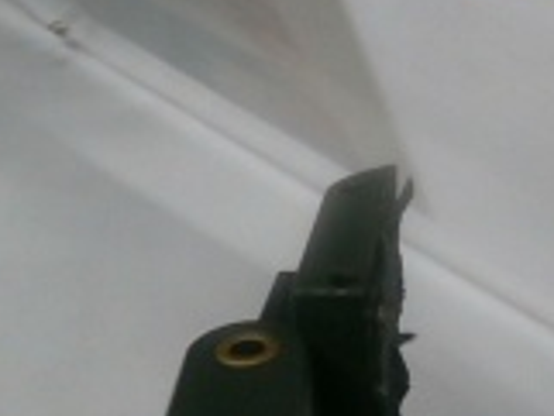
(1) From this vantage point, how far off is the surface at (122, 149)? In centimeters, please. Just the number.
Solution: 33.7
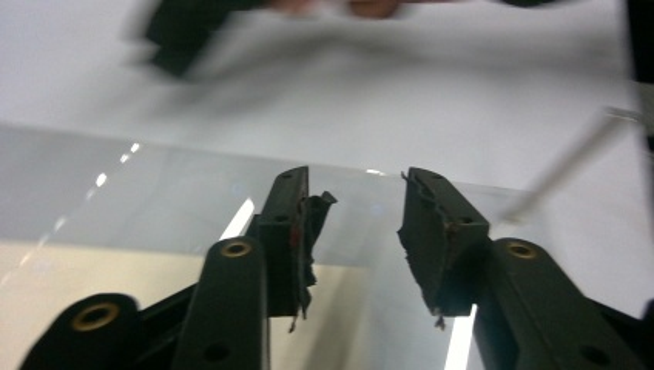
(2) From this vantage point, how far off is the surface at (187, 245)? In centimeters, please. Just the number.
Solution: 14.9
